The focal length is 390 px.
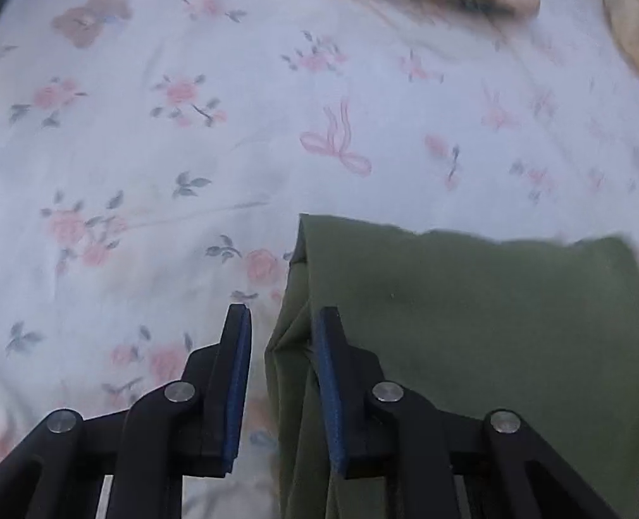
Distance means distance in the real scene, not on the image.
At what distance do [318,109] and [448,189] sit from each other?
10.9cm

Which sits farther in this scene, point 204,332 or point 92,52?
point 92,52

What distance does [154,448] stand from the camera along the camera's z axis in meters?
0.062

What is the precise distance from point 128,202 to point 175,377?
0.099 metres

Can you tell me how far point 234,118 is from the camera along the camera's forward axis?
0.235 meters

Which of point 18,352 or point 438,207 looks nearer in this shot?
point 18,352

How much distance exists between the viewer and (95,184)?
19.4cm

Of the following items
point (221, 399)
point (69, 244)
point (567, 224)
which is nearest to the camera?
point (221, 399)

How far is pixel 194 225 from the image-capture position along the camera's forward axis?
20.3 cm

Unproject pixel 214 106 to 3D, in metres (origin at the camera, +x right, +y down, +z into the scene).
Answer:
(-0.068, -0.100, 0.234)

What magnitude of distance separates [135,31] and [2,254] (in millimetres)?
192

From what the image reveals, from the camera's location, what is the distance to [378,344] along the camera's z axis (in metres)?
0.151

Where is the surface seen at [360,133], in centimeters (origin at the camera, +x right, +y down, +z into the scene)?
(2.9, -8.6, 25.9)

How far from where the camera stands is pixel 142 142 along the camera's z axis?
21.1 centimetres

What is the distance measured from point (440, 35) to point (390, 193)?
204mm

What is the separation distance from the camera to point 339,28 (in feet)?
0.955

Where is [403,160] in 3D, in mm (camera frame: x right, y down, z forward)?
(60, -68, 263)

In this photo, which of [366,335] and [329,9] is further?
[329,9]

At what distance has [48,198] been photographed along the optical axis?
182mm

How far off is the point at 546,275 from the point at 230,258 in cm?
17.2

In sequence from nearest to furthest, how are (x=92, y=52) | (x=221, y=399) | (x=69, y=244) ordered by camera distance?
(x=221, y=399)
(x=69, y=244)
(x=92, y=52)

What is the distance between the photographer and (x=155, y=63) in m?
0.232

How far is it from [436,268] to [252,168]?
123 mm
